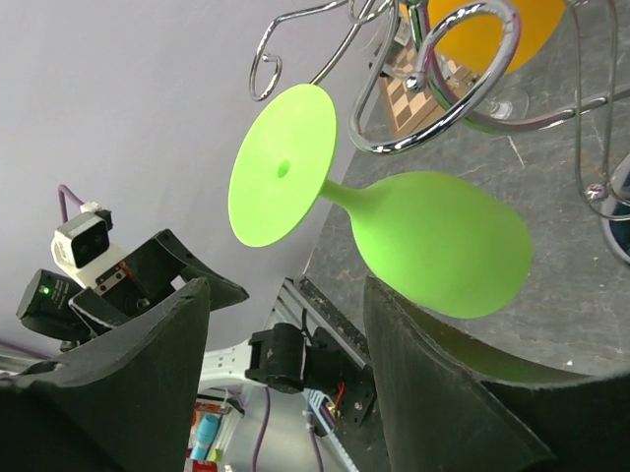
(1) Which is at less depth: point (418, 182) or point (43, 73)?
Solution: Point (418, 182)
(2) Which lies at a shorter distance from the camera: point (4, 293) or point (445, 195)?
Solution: Point (445, 195)
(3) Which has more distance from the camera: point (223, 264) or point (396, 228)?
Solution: Point (223, 264)
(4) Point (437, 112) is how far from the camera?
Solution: Approx. 24.7 in
